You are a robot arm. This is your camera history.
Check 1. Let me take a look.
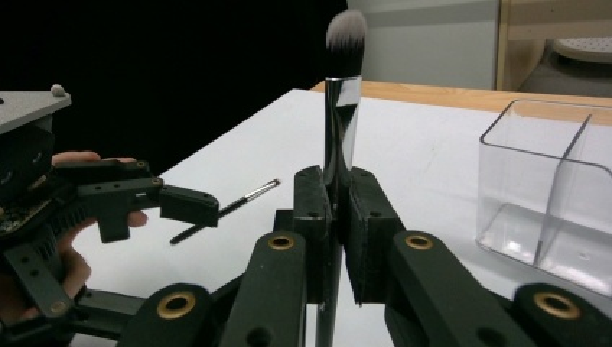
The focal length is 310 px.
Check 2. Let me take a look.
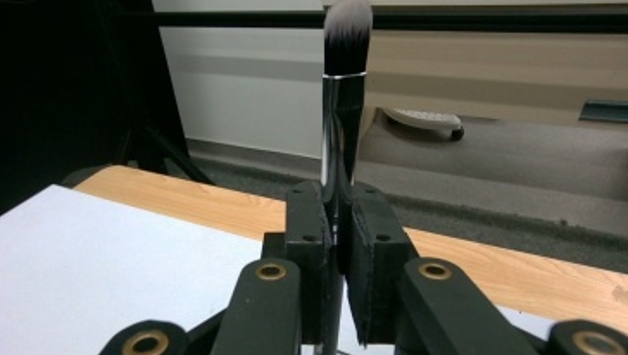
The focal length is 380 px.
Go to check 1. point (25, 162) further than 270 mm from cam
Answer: No.
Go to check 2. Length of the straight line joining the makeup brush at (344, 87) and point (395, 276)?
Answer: 42 mm.
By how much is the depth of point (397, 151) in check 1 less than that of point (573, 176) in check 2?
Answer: 1138 mm.
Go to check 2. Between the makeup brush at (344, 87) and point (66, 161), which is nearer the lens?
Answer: The makeup brush at (344, 87).
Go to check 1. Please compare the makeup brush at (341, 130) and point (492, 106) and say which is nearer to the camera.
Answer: The makeup brush at (341, 130).
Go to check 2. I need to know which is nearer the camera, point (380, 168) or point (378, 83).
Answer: Point (378, 83).
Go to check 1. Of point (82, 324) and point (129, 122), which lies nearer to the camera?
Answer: Point (82, 324).
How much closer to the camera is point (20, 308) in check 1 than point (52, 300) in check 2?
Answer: 215 mm.
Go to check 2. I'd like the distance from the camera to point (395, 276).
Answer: 77 mm.
